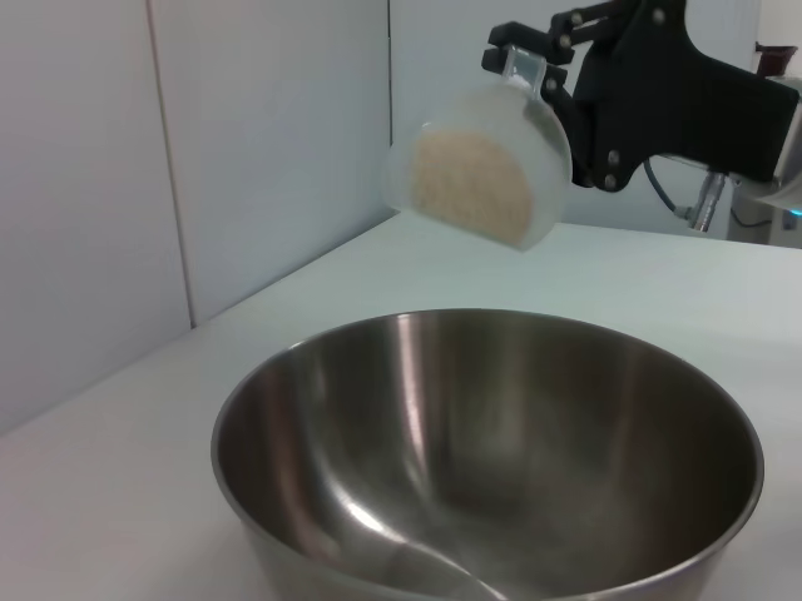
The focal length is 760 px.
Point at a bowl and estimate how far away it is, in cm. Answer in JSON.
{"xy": [460, 456], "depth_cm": 41.7}
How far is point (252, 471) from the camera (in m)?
0.330
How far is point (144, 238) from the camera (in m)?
0.555
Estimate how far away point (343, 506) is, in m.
0.382
